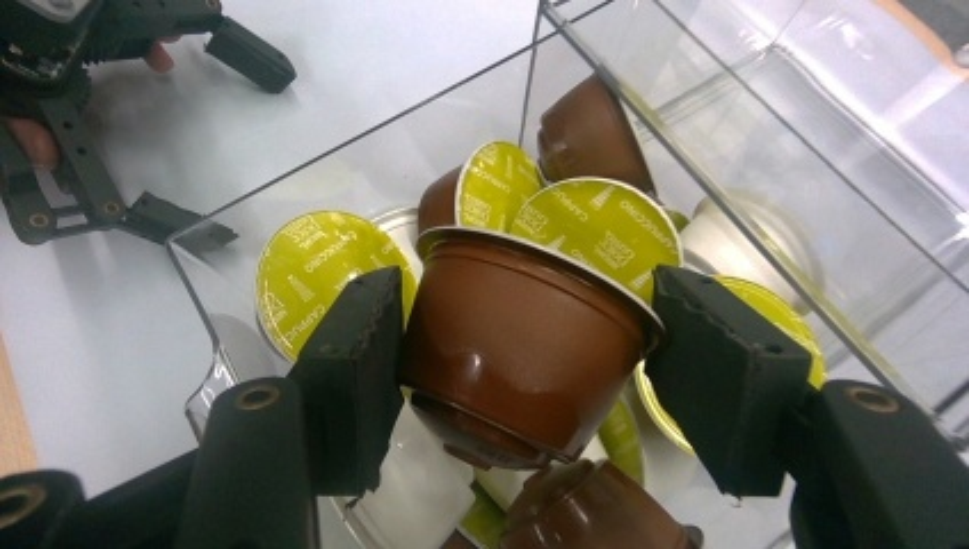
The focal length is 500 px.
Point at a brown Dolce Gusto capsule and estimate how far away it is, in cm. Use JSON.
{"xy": [586, 138], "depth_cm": 16.6}
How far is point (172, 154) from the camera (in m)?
0.258
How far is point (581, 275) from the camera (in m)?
0.077
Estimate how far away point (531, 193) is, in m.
0.177
